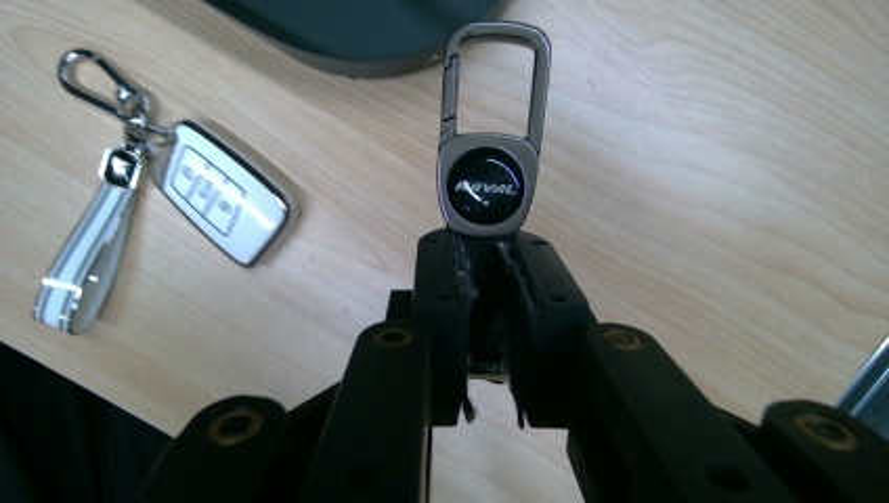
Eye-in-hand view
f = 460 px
longest dimension the fob near (x=221, y=191)
Use meters.
=> 0.061 m
Work out how far the fob near (x=221, y=191) is from the metal keychain near (x=76, y=283). Use meters.
=> 0.080 m
Would you mind estimating how wide the fob near (x=221, y=191) is in meters?
=> 0.037 m
